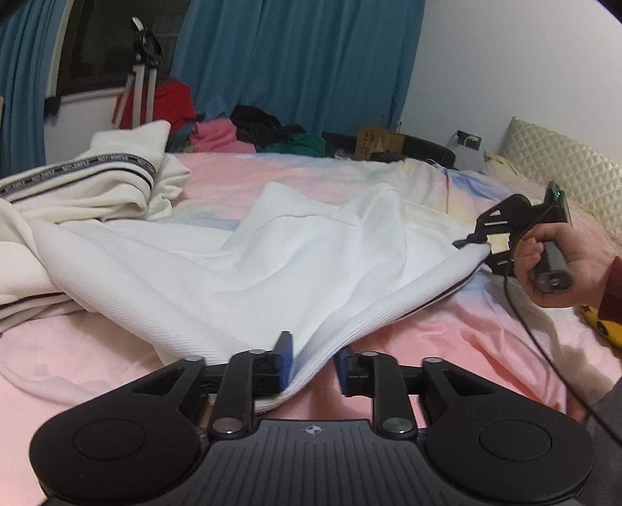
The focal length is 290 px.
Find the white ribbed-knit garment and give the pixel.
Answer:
(295, 268)

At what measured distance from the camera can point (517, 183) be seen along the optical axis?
1.15m

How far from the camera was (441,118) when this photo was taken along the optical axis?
1.88 metres

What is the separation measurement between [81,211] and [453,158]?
203.8 centimetres

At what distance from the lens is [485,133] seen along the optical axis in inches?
61.99

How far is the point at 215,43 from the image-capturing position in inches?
52.18

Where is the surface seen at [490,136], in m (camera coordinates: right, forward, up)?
(1.141, 1.552, 0.871)

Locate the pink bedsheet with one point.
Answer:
[459, 334]

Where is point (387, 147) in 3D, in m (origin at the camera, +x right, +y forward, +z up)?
(0.456, 1.809, 0.808)

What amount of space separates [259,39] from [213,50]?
32.0 centimetres

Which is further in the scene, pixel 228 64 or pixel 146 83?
pixel 228 64

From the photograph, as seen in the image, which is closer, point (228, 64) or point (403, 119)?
point (228, 64)

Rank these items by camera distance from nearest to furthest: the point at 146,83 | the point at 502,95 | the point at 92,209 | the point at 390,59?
the point at 92,209, the point at 146,83, the point at 502,95, the point at 390,59

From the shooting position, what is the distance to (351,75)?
1.84 meters

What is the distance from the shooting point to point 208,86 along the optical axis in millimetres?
1480

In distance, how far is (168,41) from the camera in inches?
48.22

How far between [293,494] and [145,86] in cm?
154.1

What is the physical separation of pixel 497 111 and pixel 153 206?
2025 mm

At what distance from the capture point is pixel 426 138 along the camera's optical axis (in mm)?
2039
